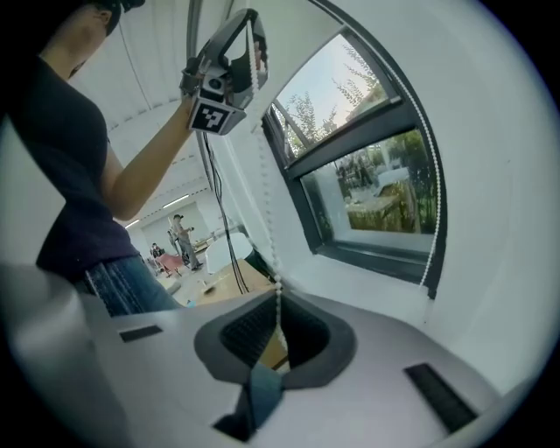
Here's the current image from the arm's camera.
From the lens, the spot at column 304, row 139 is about 32.4 in away.
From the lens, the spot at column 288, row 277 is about 33.7 in away.
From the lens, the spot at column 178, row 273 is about 132.9 in away.
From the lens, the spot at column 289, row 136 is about 32.7 in away.
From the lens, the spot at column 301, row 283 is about 29.0 in away.
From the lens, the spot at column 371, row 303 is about 16.9 in away.
